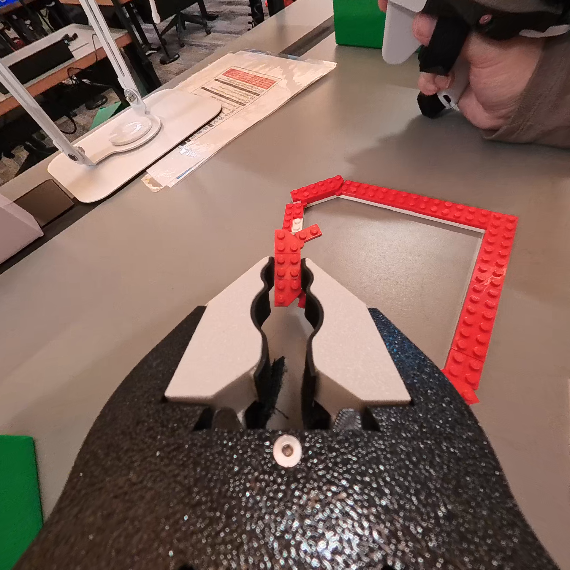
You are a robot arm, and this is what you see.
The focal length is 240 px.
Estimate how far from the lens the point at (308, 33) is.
41.2 centimeters
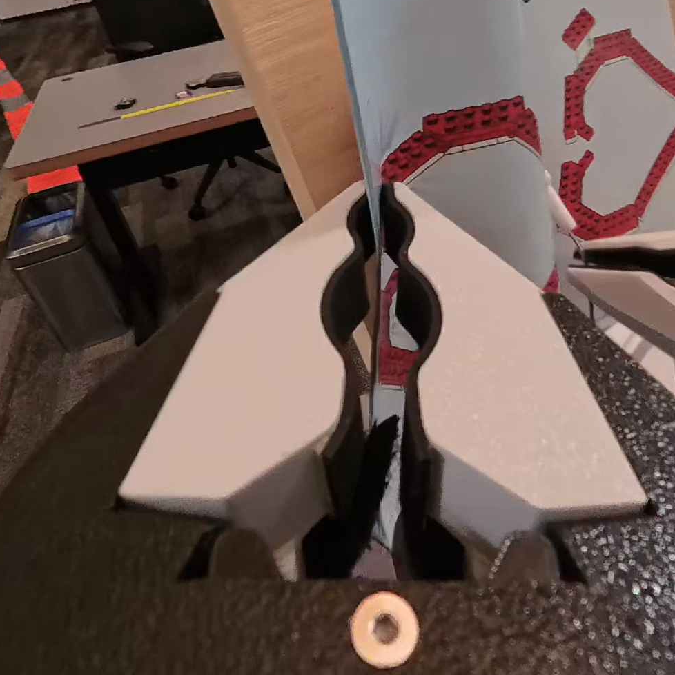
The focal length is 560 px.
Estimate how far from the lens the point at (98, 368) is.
178.7 centimeters
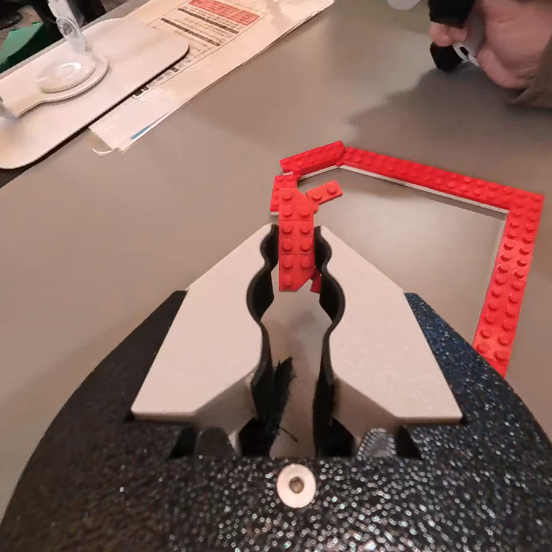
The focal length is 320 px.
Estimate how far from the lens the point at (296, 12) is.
34.4 centimeters
